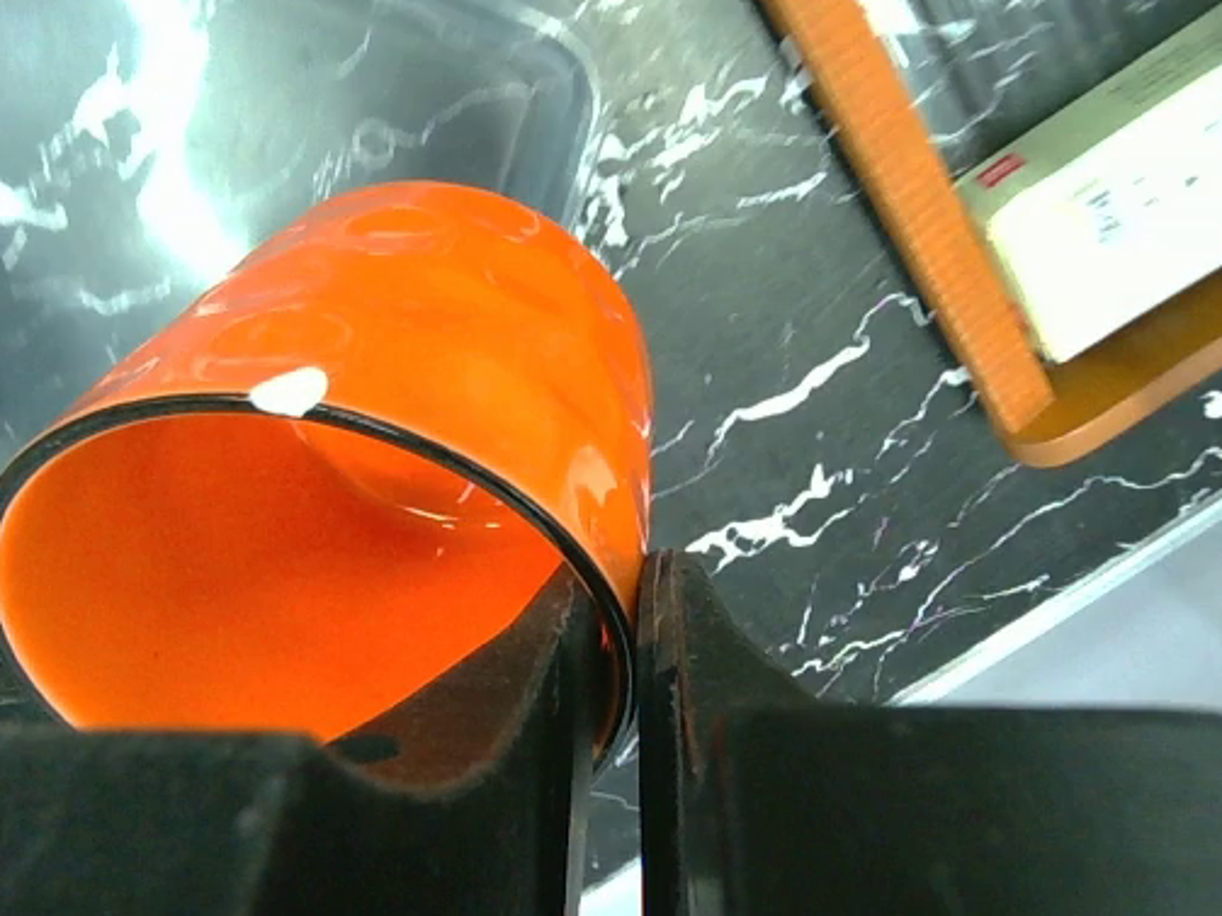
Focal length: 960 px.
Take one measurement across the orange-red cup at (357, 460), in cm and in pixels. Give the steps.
Physical size ≈ 8.0 cm
Edges: (30, 446), (647, 473)
Apparent size = √((647 - 30)² + (473 - 446)²) = 618 px
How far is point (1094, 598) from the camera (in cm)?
40.4
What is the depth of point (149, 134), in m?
0.251
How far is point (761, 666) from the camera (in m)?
0.095
